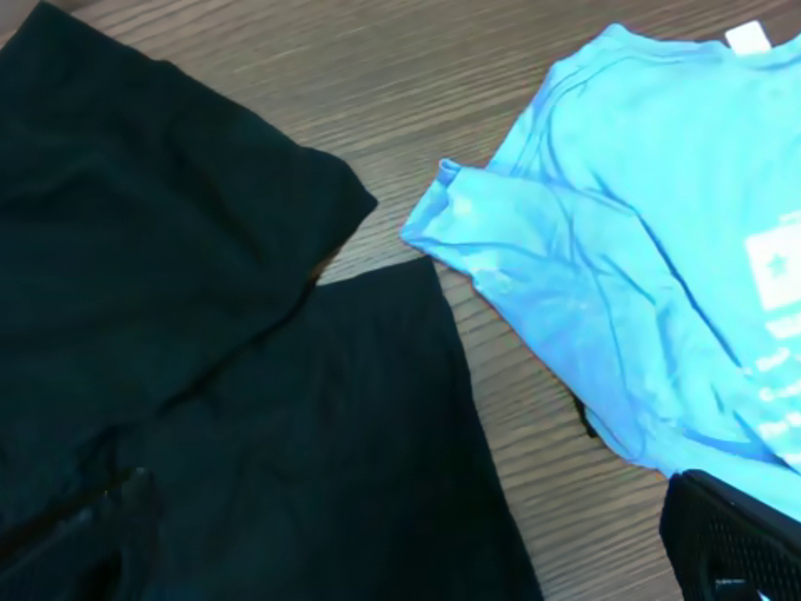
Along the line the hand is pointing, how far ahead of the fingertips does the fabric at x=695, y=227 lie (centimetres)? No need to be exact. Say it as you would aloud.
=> twenty-six centimetres
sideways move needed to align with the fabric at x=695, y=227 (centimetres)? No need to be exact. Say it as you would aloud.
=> right by eighteen centimetres
